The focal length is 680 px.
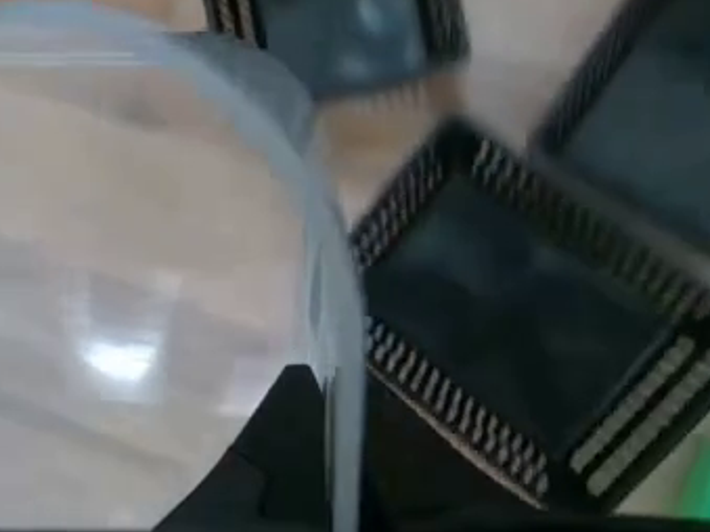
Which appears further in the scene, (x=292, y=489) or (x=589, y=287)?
(x=589, y=287)

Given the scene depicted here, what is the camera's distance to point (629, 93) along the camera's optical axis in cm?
35.1

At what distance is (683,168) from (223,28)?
24.2cm

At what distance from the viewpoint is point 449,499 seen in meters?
0.066

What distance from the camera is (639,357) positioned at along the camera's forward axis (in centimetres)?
34.3

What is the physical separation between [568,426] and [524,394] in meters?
0.024

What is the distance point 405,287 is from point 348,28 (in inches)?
5.52

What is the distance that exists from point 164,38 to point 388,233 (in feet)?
0.567

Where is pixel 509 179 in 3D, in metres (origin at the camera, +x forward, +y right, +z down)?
(0.353, 0.074, -0.043)

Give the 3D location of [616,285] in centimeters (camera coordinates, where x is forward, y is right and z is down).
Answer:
(34.6, 12.1, 1.0)

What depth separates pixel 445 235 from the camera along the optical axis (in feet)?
1.163

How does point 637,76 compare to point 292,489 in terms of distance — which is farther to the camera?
point 637,76

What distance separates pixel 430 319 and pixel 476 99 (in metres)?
0.115

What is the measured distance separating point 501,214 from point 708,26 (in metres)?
0.125

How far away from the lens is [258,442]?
0.074m

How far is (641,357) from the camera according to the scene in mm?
342

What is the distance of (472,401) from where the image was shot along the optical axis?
34.8cm

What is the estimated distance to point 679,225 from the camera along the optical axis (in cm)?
34.4

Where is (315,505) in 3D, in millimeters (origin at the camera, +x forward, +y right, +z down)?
(65, -4, 23)

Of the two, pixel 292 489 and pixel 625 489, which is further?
pixel 625 489

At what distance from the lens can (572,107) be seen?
355mm
